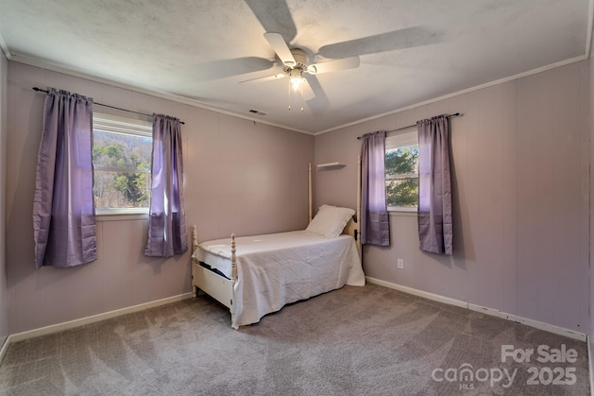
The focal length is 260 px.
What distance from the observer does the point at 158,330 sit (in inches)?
92.3

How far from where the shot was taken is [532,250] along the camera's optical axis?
2399mm

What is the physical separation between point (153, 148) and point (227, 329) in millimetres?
2032

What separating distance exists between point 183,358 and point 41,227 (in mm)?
1661

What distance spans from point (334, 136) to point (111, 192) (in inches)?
125

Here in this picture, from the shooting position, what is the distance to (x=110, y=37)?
1.90 metres

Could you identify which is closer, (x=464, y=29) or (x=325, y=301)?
(x=464, y=29)

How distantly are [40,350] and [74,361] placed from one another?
1.33ft

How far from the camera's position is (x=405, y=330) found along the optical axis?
2.34 metres

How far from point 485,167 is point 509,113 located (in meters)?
0.55

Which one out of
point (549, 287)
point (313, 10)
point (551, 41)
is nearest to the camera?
point (313, 10)

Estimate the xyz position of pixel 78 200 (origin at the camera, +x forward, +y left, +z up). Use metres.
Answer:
(2.35, 2.01, -0.03)

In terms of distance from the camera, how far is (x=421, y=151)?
10.1 ft

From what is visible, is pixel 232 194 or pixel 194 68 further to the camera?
pixel 232 194

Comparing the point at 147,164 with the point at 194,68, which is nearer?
the point at 194,68

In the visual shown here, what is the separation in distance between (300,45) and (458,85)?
5.97ft

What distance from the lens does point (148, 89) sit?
110 inches

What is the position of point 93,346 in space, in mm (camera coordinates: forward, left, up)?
(2074, 1665, -1211)

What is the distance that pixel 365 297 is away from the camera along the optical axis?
123 inches

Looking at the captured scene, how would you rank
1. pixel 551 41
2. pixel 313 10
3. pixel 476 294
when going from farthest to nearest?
pixel 476 294 > pixel 551 41 > pixel 313 10

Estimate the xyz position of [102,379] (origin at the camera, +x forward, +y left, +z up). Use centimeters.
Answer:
(170, 130, -122)

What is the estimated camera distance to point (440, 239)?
2902mm

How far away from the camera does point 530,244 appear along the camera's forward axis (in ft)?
7.91
